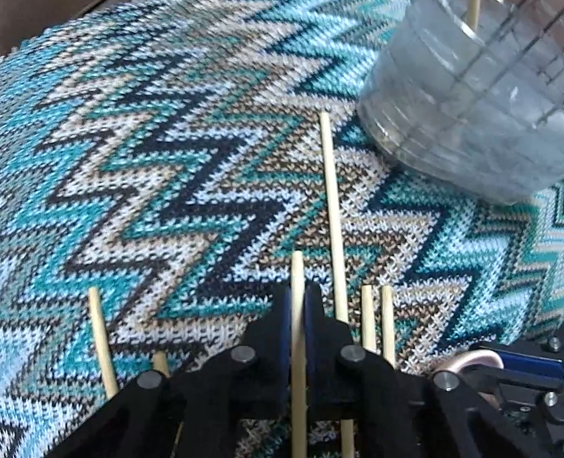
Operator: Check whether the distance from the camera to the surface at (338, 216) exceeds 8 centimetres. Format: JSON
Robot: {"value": true}
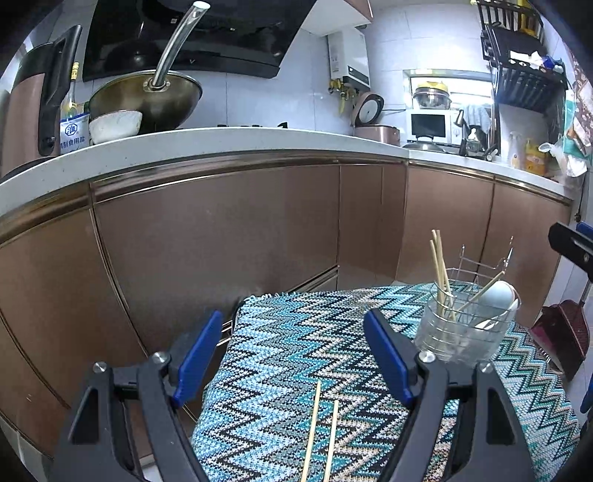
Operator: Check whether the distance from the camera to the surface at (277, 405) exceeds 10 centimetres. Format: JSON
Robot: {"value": true}
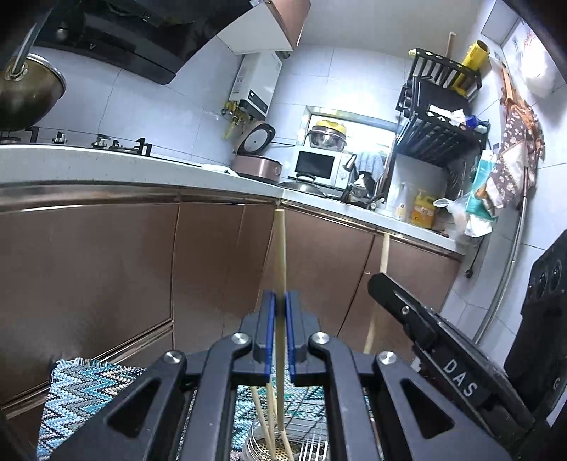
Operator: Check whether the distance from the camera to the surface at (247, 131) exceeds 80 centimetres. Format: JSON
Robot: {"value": true}
